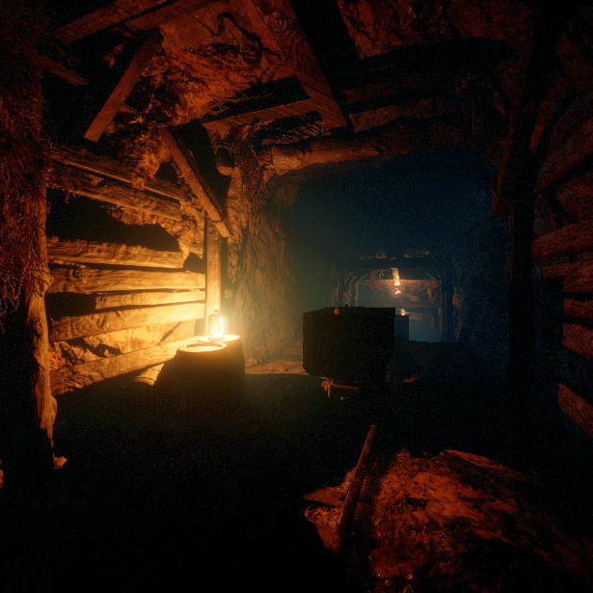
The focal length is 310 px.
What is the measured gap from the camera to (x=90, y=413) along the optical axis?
401 cm

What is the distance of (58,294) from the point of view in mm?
3473

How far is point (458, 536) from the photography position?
206 centimetres

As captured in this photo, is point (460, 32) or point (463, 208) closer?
point (460, 32)

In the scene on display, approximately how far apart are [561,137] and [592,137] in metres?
0.58

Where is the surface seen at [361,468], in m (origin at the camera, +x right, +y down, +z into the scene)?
(0.60, 1.58, 2.88)

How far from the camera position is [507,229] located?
5.76m

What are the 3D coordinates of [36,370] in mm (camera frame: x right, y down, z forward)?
(-2127, 604, 2548)

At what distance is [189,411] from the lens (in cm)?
363

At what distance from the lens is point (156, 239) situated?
14.5ft

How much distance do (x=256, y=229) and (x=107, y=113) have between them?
4.13 metres

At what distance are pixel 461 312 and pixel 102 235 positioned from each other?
41.2ft

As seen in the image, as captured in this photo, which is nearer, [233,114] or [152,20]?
[152,20]

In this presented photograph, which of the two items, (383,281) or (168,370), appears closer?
(168,370)

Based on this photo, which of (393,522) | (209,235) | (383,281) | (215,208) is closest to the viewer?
(393,522)

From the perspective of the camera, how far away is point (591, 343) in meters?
2.18

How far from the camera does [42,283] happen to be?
245 centimetres

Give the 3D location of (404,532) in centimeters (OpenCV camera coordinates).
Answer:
(75, 164, 217)

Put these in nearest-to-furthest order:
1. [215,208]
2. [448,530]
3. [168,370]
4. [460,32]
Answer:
[448,530] < [460,32] < [168,370] < [215,208]

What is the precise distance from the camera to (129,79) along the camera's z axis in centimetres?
310

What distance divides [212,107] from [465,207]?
7815 mm

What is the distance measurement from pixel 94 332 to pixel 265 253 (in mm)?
4672

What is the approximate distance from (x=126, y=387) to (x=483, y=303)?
7.22 metres
